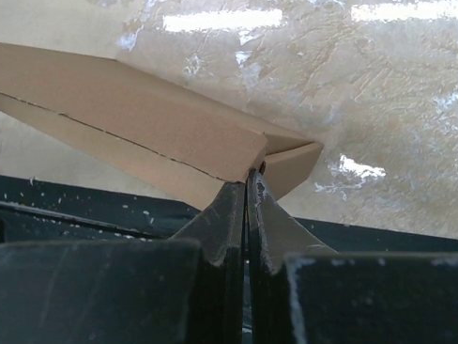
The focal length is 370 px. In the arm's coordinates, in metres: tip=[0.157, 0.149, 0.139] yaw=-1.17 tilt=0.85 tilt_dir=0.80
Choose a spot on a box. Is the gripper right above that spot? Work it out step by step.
Box: pixel (187, 144)
Where the gripper would land: (278, 164)
Offset right in the image ≈ -0.025 m
Offset up in the image ≈ 0.014 m
Image right, in the arm's axes = (cos(yaw), sin(yaw)) = (cos(-1.17), sin(-1.17)) = (0.390, -0.921)
Image up, in the arm's axes = (-sin(yaw), cos(yaw)) = (0.921, 0.390)
Move = offset right * image right + offset up * image up = -0.025 * (0.390, -0.921) + 0.014 * (0.921, 0.390) = (0.003, 0.028) m
Goal = tip + move = (0.157, 0.149) + (0.003, 0.028) = (0.160, 0.177) m
Length of the move = sqrt(0.003^2 + 0.028^2) = 0.028 m
Lined up (within 0.02 m)? 0.028 >= 0.02, so no
